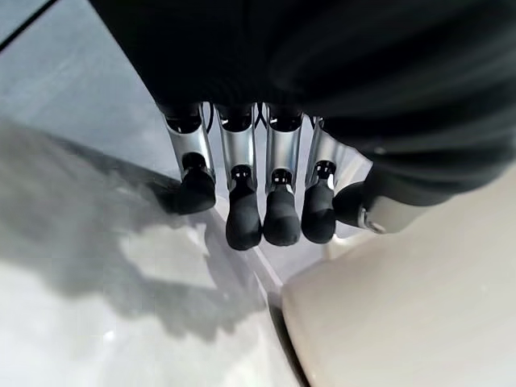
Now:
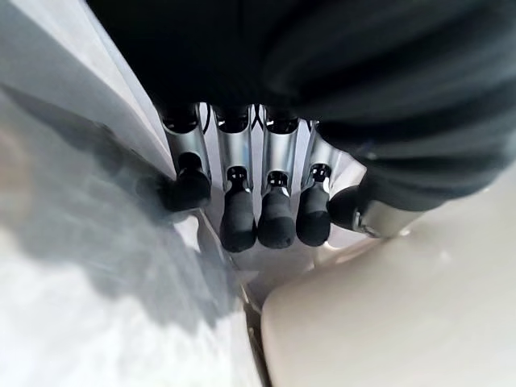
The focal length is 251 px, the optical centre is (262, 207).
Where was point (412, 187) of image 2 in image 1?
on the gripper
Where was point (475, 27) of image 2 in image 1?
on the gripper
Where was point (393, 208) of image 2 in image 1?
on the gripper
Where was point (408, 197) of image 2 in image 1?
on the gripper
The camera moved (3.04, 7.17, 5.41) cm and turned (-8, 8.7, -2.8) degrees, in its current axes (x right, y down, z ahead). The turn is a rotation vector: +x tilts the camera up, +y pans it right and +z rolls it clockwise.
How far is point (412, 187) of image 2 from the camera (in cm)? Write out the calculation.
Match in image 1: it moves with the camera, so can't triangulate
Estimated depth ≈ 7.5 cm
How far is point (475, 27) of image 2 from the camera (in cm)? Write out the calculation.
Match in image 1: it moves with the camera, so can't triangulate
Estimated depth ≈ 3.9 cm
